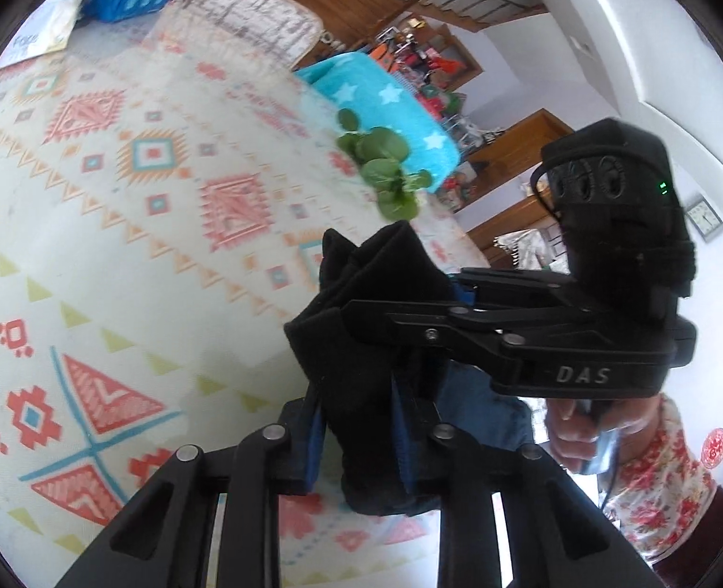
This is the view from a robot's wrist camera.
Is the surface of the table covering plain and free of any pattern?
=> No, it is patterned.
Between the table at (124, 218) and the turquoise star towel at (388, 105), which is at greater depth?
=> The turquoise star towel
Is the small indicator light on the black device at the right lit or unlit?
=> Lit.
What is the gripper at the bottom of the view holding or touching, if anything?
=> A dark piece of fabric.
